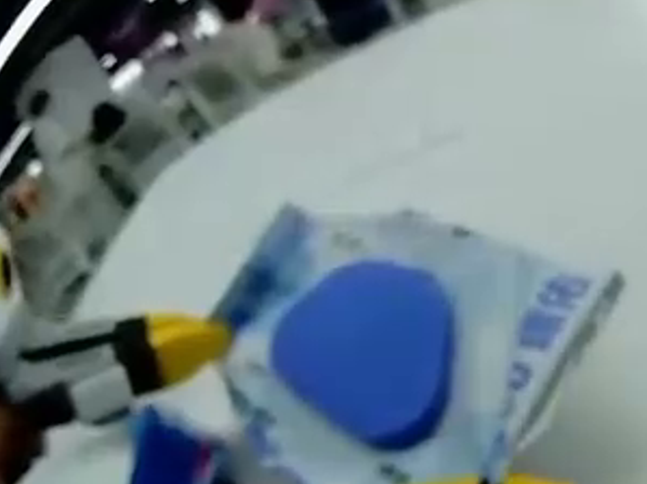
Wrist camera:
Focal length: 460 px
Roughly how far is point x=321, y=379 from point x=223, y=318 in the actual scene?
9.2 cm
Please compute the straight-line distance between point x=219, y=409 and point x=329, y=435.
16.3 cm
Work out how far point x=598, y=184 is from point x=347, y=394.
20.9 cm
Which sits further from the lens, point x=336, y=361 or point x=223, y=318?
point x=223, y=318
